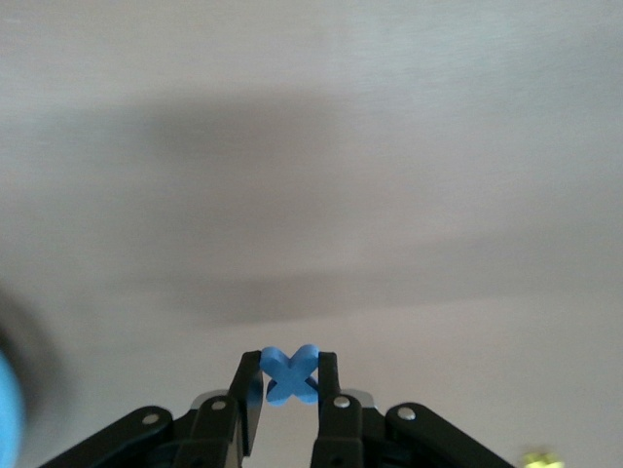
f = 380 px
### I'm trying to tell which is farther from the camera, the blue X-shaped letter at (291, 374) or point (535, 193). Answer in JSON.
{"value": "point (535, 193)"}

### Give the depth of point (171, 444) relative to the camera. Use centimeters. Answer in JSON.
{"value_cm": 10.5}

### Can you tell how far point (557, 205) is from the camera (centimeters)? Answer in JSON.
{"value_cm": 21.0}

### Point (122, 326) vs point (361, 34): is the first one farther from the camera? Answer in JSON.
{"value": true}

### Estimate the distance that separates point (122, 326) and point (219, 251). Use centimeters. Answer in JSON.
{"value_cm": 8.5}

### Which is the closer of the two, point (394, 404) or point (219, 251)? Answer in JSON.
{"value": "point (219, 251)"}

